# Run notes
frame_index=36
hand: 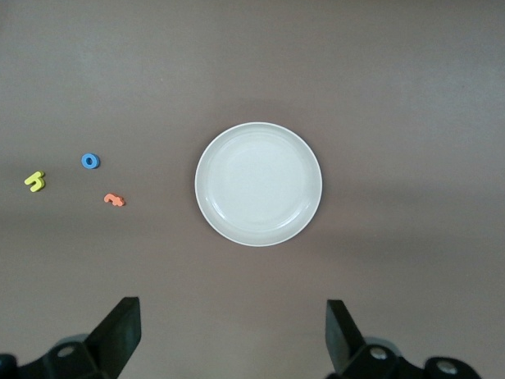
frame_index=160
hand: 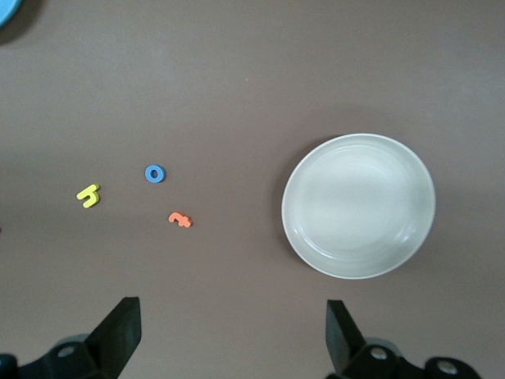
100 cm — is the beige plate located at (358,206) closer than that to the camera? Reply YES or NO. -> YES
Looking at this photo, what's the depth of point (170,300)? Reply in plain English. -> Roughly 48.7 cm.
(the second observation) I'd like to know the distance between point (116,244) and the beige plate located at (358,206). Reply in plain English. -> Best guess: 35.4 cm.
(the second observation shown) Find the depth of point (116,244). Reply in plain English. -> It's about 47.2 cm away.
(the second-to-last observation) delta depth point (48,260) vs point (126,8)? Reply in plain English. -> About 9.6 cm further away.
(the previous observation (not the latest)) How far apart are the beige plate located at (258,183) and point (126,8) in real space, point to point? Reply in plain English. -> 32.9 cm
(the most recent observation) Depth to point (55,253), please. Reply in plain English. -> Roughly 48.1 cm.
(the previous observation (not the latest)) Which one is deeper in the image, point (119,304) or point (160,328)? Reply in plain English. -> Probably point (160,328).
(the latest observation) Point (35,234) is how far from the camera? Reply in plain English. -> Estimated at 47.6 cm.
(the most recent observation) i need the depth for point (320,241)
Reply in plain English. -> Its depth is about 44.6 cm.
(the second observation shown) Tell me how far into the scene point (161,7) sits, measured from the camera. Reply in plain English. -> Estimated at 39.8 cm.
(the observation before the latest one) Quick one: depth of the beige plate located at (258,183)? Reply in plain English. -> Its depth is about 51.5 cm.
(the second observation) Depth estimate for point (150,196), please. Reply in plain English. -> Maybe 45.2 cm.
